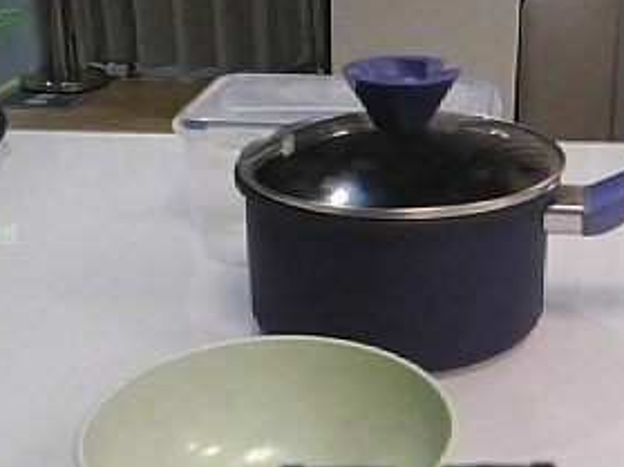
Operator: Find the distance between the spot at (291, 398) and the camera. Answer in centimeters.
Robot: 46.5
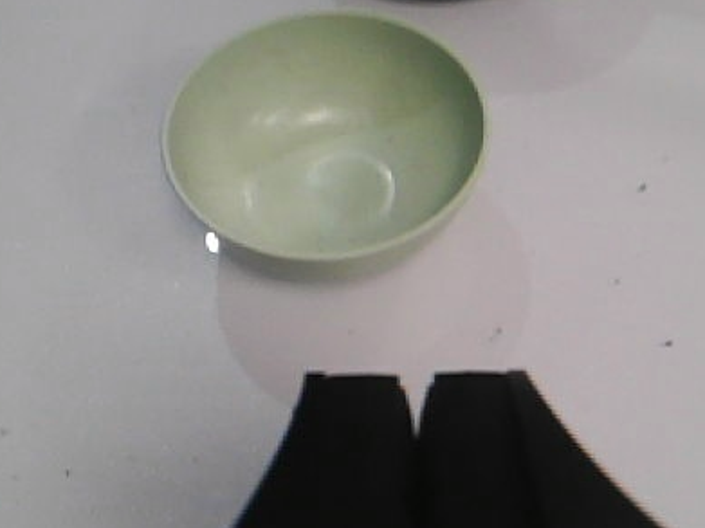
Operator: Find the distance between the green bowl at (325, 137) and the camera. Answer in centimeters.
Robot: 43.5
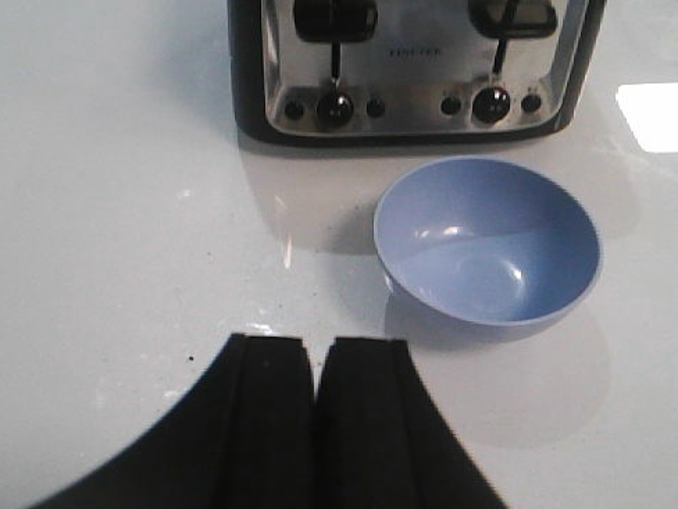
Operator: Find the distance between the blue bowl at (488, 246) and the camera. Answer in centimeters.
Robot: 46.8
